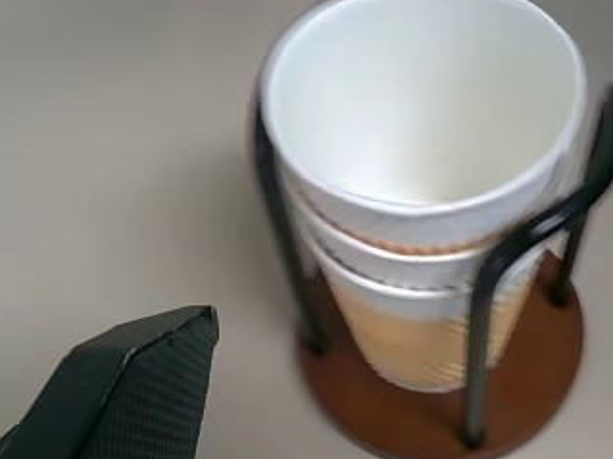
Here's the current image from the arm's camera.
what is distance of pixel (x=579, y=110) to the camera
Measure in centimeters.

17.6 centimeters

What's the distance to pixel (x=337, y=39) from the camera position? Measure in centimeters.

20.6 centimeters

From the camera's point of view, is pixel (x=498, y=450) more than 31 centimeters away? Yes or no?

no

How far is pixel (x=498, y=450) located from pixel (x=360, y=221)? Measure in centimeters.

11.2 centimeters

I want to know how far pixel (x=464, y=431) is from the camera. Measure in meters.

0.238 meters

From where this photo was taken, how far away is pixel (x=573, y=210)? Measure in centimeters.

16.5 centimeters

